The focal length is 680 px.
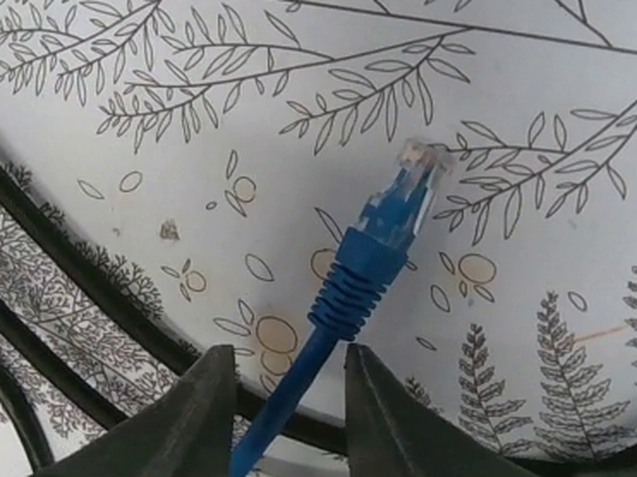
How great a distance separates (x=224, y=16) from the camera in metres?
0.15

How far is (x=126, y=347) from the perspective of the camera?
7.20 inches

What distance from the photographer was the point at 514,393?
0.512 feet

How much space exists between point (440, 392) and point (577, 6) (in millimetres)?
88

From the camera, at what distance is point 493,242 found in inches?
5.80

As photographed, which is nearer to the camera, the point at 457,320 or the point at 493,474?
the point at 493,474

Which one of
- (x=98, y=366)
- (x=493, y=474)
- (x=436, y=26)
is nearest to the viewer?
(x=493, y=474)

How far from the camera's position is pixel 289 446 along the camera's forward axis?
0.583 feet

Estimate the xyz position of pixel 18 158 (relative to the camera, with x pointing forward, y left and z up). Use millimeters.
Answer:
(174, 78, 21)

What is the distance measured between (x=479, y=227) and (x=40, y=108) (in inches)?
4.36

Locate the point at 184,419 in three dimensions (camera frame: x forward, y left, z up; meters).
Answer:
(0.096, 0.019, -0.026)

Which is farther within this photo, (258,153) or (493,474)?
(258,153)

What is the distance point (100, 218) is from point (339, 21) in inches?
3.09

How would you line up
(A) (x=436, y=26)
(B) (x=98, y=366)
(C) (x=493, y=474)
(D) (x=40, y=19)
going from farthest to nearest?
(B) (x=98, y=366), (D) (x=40, y=19), (A) (x=436, y=26), (C) (x=493, y=474)

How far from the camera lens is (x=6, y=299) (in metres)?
0.19

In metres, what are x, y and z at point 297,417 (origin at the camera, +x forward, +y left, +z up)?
(0.171, 0.005, -0.046)

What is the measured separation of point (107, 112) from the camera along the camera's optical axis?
163 millimetres

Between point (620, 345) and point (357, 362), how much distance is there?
0.06 meters

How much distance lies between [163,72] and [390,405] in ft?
0.31

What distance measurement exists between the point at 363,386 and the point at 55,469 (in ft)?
0.18

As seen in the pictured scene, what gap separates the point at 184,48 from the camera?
0.503 feet

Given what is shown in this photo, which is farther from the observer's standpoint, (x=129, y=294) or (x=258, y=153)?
(x=129, y=294)

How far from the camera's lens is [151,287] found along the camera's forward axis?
174 millimetres
